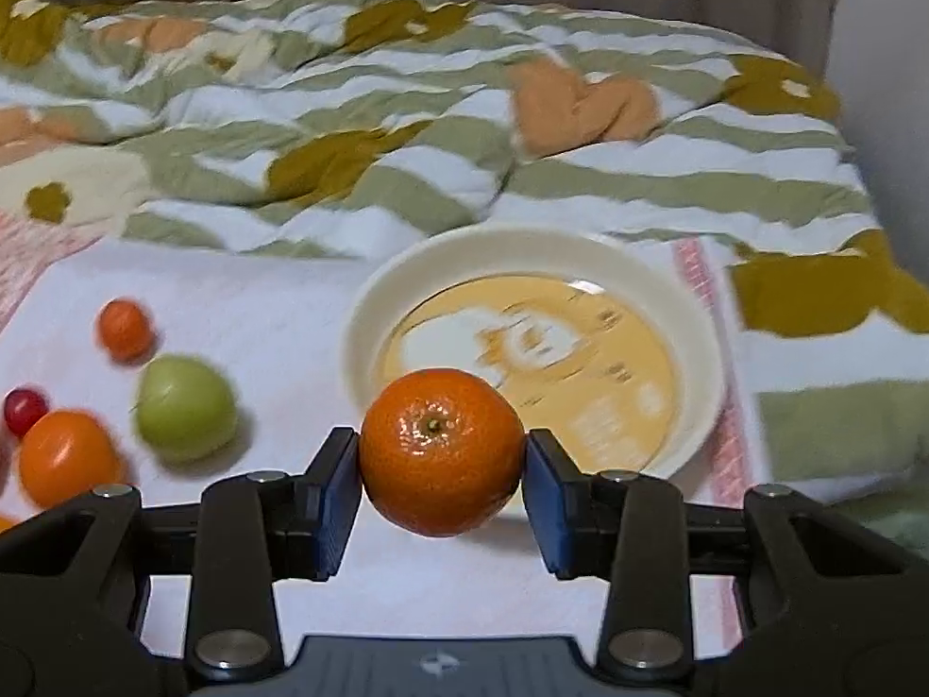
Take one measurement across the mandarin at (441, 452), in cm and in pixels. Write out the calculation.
Real span ≈ 3.3 cm
Opposite edges: (434, 536), (449, 369)
Apparent span = √((449 − 434)² + (536 − 369)²) = 168 px
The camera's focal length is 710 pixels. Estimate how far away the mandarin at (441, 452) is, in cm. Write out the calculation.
Distance = focal length × real span ÷ apparent span = 710 × 3.3 ÷ 168 = 13.9 cm
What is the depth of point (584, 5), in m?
1.397
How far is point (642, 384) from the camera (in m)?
0.368
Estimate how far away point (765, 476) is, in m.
0.316
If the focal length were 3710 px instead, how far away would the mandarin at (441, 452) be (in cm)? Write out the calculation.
Distance = focal length × real span ÷ apparent span = 3710 × 3.3 ÷ 168 = 72.9 cm
